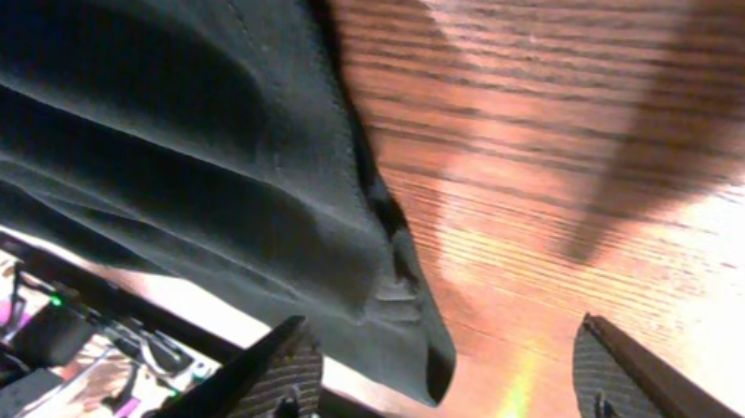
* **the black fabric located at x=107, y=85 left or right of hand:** Left
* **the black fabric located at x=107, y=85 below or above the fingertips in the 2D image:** Above
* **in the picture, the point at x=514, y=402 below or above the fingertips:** Below
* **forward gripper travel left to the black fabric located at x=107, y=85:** 0.9 inches
